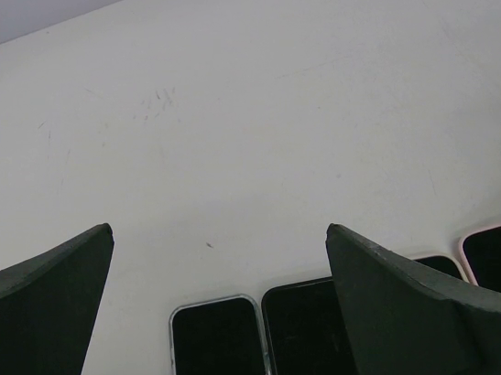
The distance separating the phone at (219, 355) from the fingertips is 0.164 m.
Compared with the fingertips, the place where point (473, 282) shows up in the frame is lower.
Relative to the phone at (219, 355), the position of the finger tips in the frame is higher.
